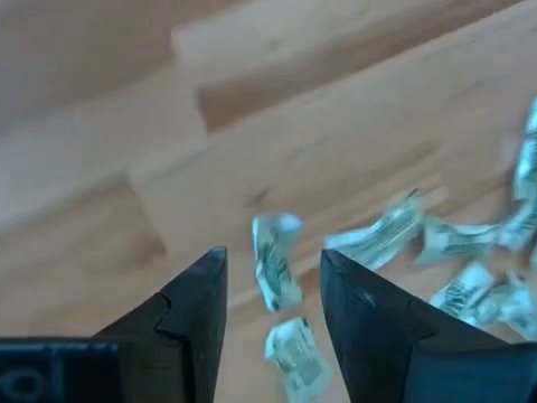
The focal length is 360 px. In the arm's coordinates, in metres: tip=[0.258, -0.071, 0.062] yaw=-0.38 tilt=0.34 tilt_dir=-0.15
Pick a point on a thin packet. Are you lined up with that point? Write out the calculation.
Thin packet: at (276, 228)
Going straight down, the gripper lands at: (220, 208)
Offset right in the image ≈ 0.029 m
Offset up in the image ≈ -0.013 m
Image right, in the arm's axes = (cos(yaw), sin(yaw)) = (cos(-0.38), sin(-0.38)) = (0.929, -0.371)
Image up, in the arm's axes = (-sin(yaw), cos(yaw)) = (0.371, 0.929)
Move = offset right · image right + offset up · image up = 0.029 · (0.929, -0.371) + (-0.013) · (0.371, 0.929) = (0.022, -0.023) m
New position = tip + move = (0.258, -0.071) + (0.022, -0.023) = (0.280, -0.094) m
Distance to move = √(0.022² + (-0.023)²) = 0.032 m
Lined up (within 0.02 m)? 0.032 ≥ 0.02, so no
